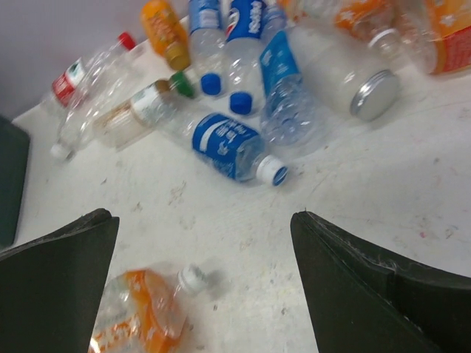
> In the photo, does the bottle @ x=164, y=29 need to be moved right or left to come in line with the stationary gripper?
right
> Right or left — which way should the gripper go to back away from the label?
left
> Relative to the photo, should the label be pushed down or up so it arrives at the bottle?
up
